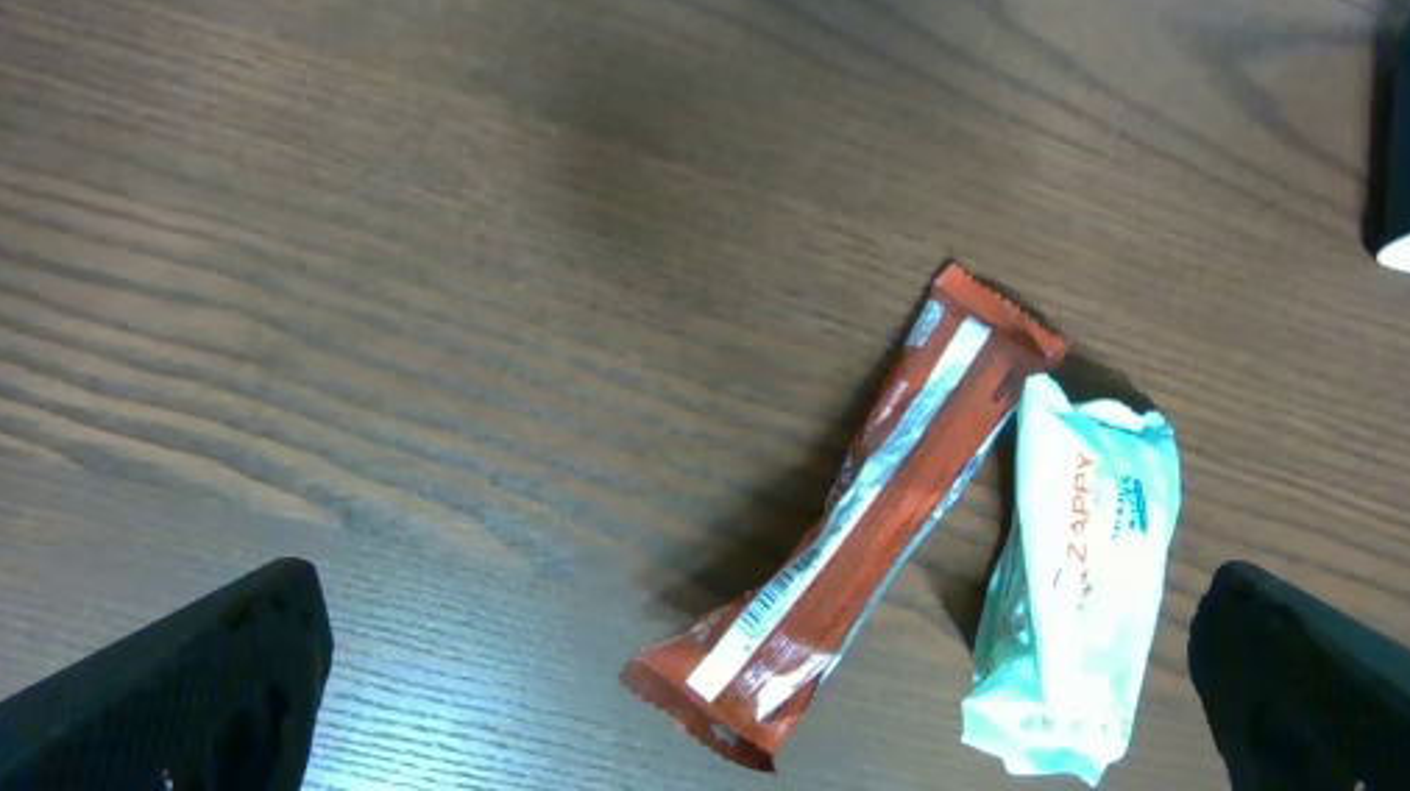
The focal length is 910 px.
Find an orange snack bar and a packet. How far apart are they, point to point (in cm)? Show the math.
Orange snack bar: pixel (731, 678), depth ≈ 25.3 cm
Packet: pixel (1071, 608), depth ≈ 26.5 cm
Gap in the image plane ≈ 10.1 cm
Depth gap = 26.5 − 25.3 = 1.2 cm
Distance = √(gap in the image plane² + depth gap²) = √(10.1² + 1.2²) = 10.2 cm
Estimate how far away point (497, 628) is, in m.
0.279
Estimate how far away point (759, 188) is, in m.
0.314
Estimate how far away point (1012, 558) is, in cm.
28.4
